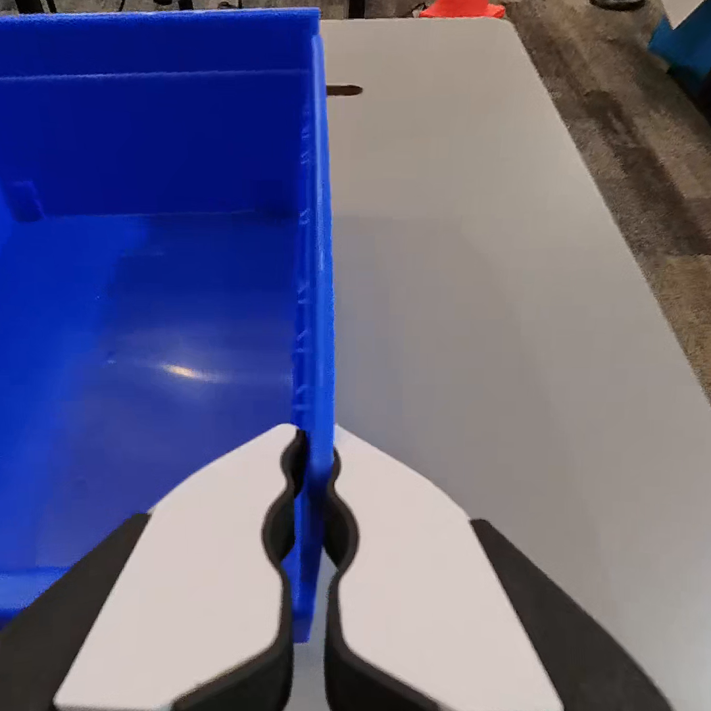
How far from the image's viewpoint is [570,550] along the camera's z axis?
20.6 centimetres

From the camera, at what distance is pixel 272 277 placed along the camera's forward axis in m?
0.318

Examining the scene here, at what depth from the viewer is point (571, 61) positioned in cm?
253.3

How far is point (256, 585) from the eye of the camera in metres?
0.075

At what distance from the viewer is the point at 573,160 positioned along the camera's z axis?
0.427m

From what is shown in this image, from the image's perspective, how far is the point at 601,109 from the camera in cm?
222.8

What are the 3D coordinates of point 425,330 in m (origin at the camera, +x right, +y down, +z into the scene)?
(0.035, -0.008, 0.295)

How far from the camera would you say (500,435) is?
24.6cm

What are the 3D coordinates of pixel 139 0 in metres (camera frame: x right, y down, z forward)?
(-1.125, -1.723, 3.039)

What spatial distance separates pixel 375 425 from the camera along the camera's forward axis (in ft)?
0.809

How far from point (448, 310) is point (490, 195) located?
0.120m

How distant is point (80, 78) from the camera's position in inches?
12.35

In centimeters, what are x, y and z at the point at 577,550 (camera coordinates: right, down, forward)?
(8.7, 8.0, 20.6)

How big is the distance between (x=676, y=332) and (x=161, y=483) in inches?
56.82
